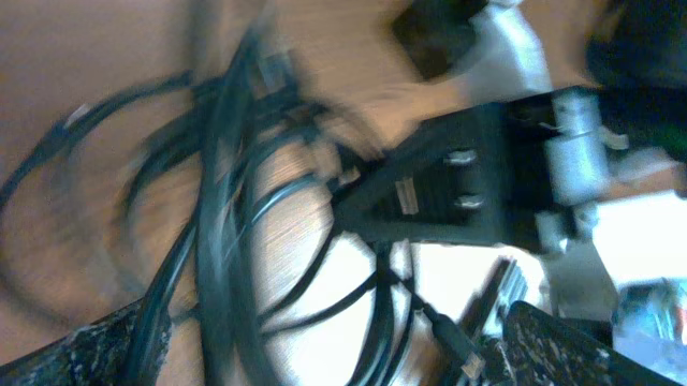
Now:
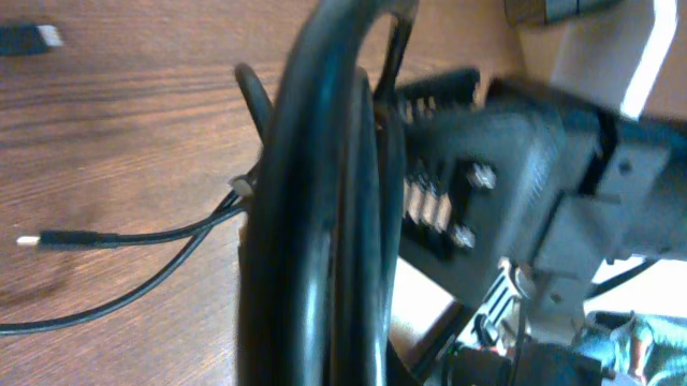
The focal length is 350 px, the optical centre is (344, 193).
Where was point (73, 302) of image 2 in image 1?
hidden
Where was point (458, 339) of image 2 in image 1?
[484, 331]
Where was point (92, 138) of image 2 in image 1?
[143, 216]
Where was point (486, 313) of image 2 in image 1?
[506, 301]
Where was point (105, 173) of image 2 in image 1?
[157, 242]
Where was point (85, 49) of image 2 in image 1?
[126, 147]
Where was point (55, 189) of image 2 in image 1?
[122, 263]
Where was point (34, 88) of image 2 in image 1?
[95, 186]
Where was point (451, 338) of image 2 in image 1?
[478, 331]
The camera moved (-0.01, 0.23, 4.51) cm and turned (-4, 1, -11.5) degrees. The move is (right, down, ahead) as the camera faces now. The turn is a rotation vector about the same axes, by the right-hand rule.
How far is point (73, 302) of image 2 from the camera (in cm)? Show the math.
In image 1: hidden, so can't triangulate
Estimated depth ≈ 19.7 cm
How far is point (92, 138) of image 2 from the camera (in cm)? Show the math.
In image 1: (143, 216)
Lens distortion: small
Corrected for the turn = (143, 216) rotated by (4, -1, 11.5) degrees = (136, 150)
Disparity in x = 136 - 92 = 44 px
Pixels from centre = 136 - 344 = -208 px
Depth = (focal length × move right - pixels from centre × move ahead) / disparity = (350 × (-0.01) - (-208) × 4.51) / 44 = (-3.5 - (-938.08)) / 44 = 934.58 / 44 = 21.2 cm
